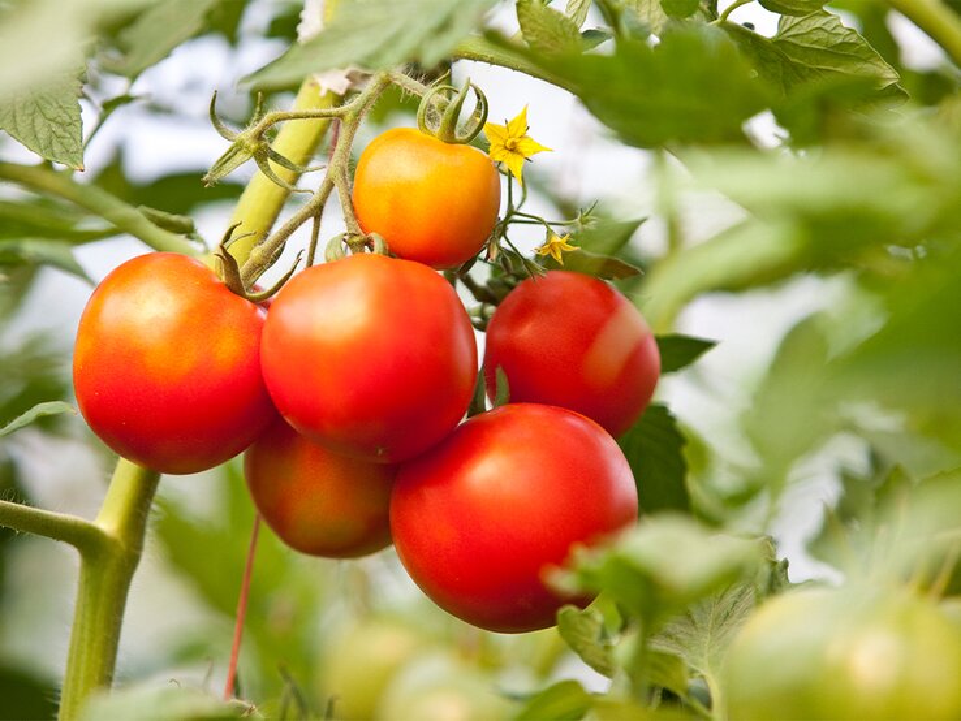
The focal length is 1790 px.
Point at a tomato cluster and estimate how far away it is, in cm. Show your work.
Location: (387, 392)
Edges: (82, 318), (621, 454)
Size in the image = √((621 - 82)² + (454 - 318)²) = 556 px
Real size ≈ 17.1 cm
Distance = focal length × real size / size in the image = 1790 × 17.1 / 556 = 55.1 cm
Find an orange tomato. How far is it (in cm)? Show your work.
Location: (426, 197)
Edges: (360, 160), (490, 232)
Size in the image = √((490 - 360)² + (232 - 160)²) = 149 px
Real size ≈ 4.6 cm
Distance = focal length × real size / size in the image = 1790 × 4.6 / 149 = 55.3 cm
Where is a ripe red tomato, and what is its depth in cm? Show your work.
Location: (508, 510)
Edges: (414, 581), (610, 437)
Size in the image = √((610 - 414)² + (581 - 437)²) = 243 px
Real size ≈ 7.3 cm
Distance = focal length × real size / size in the image = 1790 × 7.3 / 243 = 53.8 cm
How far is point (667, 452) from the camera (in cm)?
68.4
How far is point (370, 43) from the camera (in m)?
0.47
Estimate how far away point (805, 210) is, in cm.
38.7
